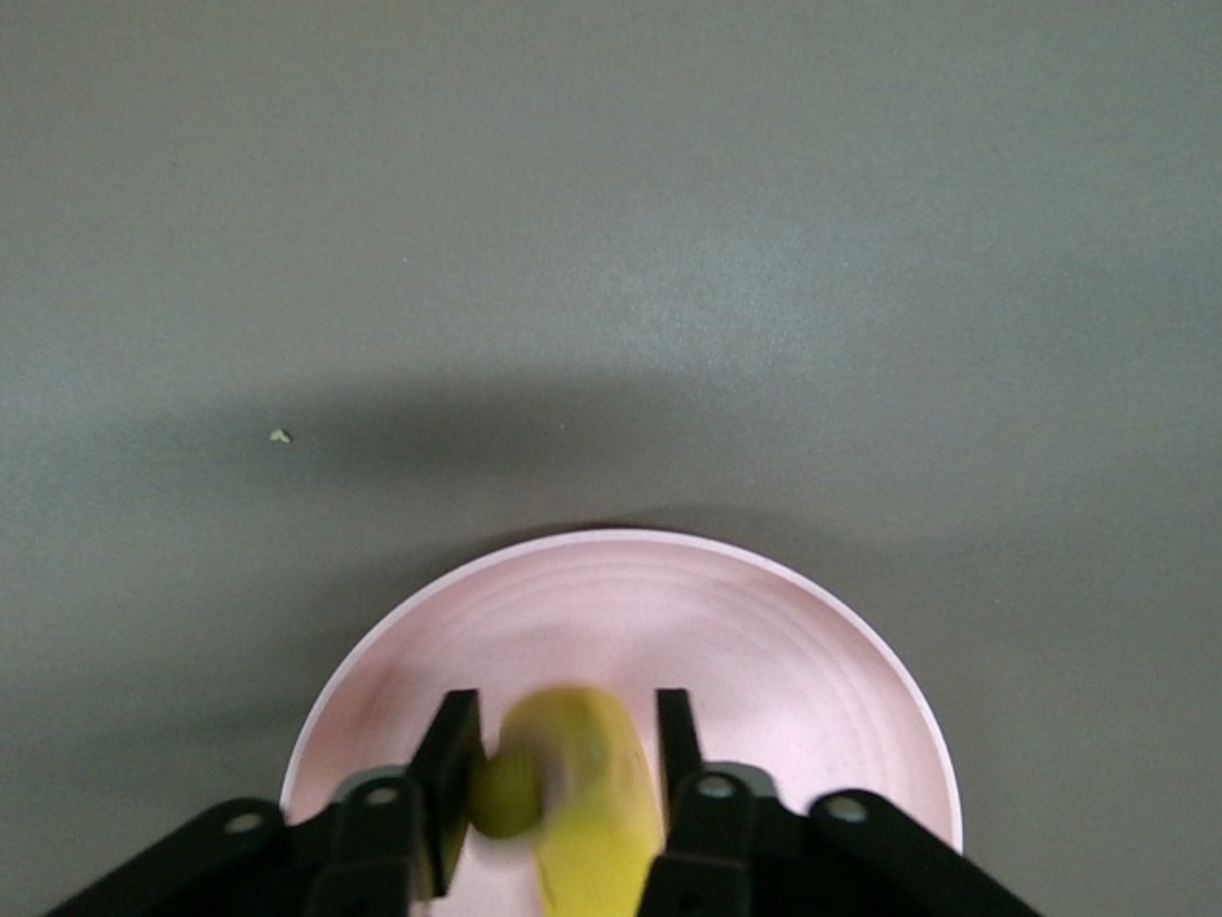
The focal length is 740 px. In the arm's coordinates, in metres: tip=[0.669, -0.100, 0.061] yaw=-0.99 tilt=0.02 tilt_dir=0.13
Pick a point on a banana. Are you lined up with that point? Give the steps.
Banana: pixel (566, 774)
Where the gripper would land: (567, 728)
Offset right in the image ≈ 0.000 m
Offset up in the image ≈ -0.006 m
Image right, in the arm's axes = (cos(yaw), sin(yaw)) = (cos(-0.99), sin(-0.99)) = (0.549, -0.836)
Image up, in the arm's axes = (-sin(yaw), cos(yaw)) = (0.836, 0.549)
Move = offset right · image right + offset up · image up = 0.000 · (0.549, -0.836) + (-0.006) · (0.836, 0.549) = (-0.005, -0.003) m
New position = tip + move = (0.669, -0.100) + (-0.005, -0.003) = (0.664, -0.103) m
Distance to move = √((-0.005)² + (-0.003)²) = 0.006 m
Lined up (within 0.02 m)? 0.006 < 0.02, so yes
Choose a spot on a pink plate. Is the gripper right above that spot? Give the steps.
Pink plate: pixel (634, 612)
Where the gripper would land: (567, 728)
Offset right in the image ≈ 0.018 m
Offset up in the image ≈ 0.009 m
Image right, in the arm's axes = (cos(yaw), sin(yaw)) = (cos(-0.99), sin(-0.99)) = (0.549, -0.836)
Image up, in the arm's axes = (-sin(yaw), cos(yaw)) = (0.836, 0.549)
Move = offset right · image right + offset up · image up = 0.018 · (0.549, -0.836) + 0.009 · (0.836, 0.549) = (0.017, -0.010) m
New position = tip + move = (0.669, -0.100) + (0.017, -0.010) = (0.686, -0.110) m
Distance to move = √(0.017² + (-0.010)²) = 0.01972 m
Lined up (within 0.02 m)? 0.01972 < 0.02, so yes
